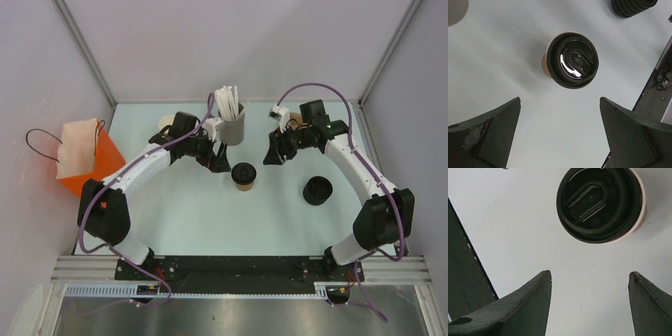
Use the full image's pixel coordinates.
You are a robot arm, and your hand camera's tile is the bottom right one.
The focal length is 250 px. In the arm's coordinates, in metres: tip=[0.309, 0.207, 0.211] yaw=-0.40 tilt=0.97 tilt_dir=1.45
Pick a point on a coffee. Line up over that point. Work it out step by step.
Coffee: pixel (601, 199)
Going straight down, the gripper lands at: (645, 265)
Error right in the image ≈ -0.022 m
Error up in the image ≈ 0.068 m
Image right, in the arm's axes = (cos(yaw), sin(yaw)) = (cos(-0.40), sin(-0.40)) = (0.921, -0.389)
Image up, in the arm's axes = (-sin(yaw), cos(yaw)) = (0.389, 0.921)
Move = error right * image right + error up * image up = -0.022 * (0.921, -0.389) + 0.068 * (0.389, 0.921) = (0.006, 0.071) m
Target = tip + move = (0.309, 0.207) + (0.006, 0.071) = (0.315, 0.278) m
Length of the move = sqrt(0.006^2 + 0.071^2) = 0.071 m
Already lined up (within 0.02 m)? 0.071 >= 0.02, so no
